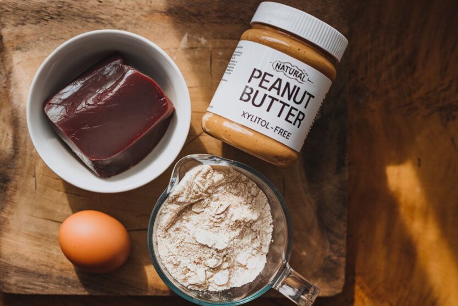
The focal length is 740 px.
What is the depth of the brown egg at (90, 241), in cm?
57.3
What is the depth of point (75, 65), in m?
0.562
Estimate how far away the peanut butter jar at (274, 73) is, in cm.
55.1
